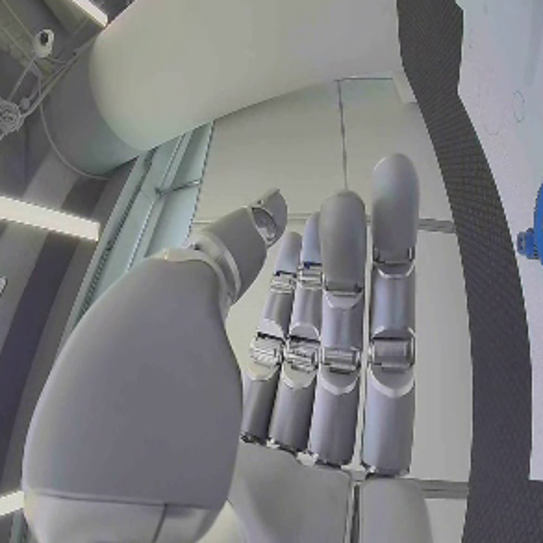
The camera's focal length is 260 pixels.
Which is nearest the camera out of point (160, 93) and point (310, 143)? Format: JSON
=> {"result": "point (160, 93)"}
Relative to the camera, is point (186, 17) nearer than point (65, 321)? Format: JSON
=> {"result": true}
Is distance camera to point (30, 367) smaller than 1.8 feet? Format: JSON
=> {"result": false}
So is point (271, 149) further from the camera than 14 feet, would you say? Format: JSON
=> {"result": false}
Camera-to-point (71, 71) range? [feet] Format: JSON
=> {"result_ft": 4.0}
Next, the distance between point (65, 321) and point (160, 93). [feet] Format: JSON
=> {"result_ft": 4.6}
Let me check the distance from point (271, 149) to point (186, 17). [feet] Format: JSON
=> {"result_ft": 2.9}
